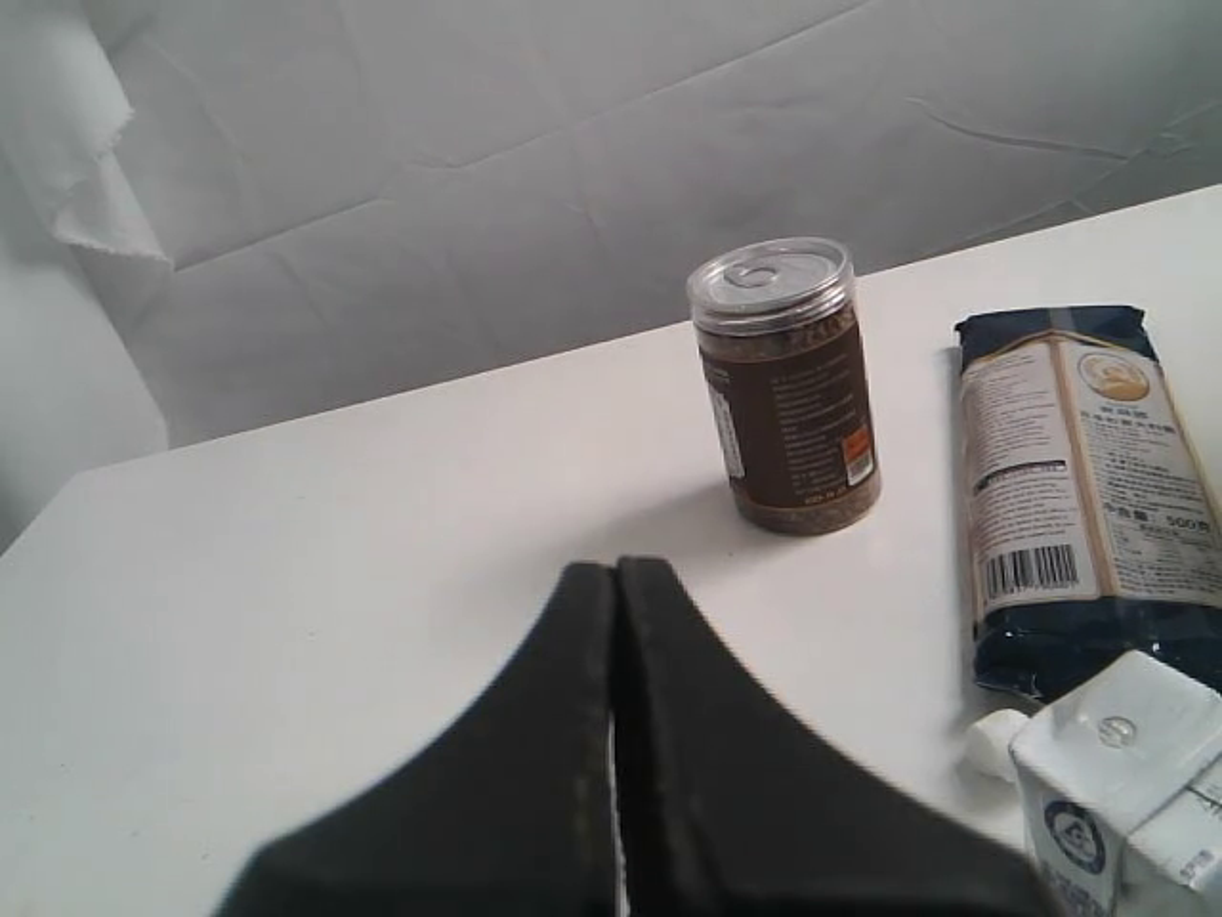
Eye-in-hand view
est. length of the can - 13.2 cm
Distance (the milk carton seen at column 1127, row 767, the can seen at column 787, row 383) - 19.7 cm
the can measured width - 6.5 cm
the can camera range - 37.9 cm
